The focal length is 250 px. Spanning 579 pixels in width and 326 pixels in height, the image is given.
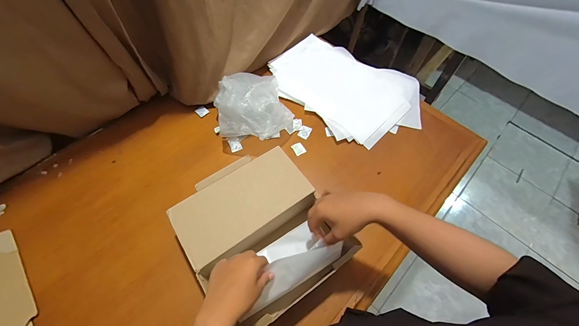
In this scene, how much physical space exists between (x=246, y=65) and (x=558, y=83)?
0.91 m

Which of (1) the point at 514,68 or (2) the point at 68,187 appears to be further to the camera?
(1) the point at 514,68

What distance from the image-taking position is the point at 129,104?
2.181ft

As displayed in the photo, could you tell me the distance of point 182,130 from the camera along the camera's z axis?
695mm

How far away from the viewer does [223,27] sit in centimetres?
61.9

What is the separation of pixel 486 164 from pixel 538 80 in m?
0.89

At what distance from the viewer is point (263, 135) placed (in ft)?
2.00

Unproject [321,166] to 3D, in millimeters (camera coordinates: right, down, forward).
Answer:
(84, 10, 667)

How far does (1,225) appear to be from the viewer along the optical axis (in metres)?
0.55

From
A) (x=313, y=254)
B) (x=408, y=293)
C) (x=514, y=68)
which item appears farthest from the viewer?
(x=408, y=293)

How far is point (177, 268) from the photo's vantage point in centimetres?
54.0

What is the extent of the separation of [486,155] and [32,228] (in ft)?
6.63

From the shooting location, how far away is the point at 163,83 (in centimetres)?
67.1

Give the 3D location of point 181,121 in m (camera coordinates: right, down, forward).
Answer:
(-0.303, -0.117, 0.709)

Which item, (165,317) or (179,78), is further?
(179,78)

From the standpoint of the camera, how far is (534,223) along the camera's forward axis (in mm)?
1331

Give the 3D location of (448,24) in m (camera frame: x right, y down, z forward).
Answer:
(0.594, -0.517, 0.944)

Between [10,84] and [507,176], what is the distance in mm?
2069

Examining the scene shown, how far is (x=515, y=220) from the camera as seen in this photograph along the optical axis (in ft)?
4.46

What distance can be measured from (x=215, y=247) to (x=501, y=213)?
159.5cm

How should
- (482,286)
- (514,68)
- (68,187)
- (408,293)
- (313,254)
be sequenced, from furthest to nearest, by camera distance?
(408,293)
(514,68)
(68,187)
(313,254)
(482,286)

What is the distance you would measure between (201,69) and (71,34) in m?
0.24

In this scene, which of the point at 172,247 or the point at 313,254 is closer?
the point at 313,254
